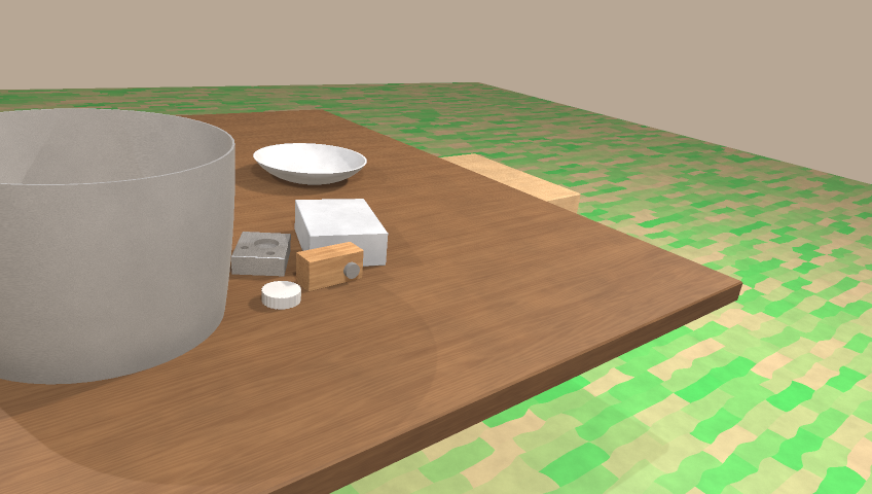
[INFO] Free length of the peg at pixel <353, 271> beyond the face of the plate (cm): 0.6
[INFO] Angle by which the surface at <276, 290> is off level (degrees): 0
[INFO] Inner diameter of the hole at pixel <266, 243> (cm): 2.9
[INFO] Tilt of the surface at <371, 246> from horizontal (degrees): 90
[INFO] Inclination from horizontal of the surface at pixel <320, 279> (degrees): 90
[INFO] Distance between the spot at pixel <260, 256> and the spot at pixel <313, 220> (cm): 8.7
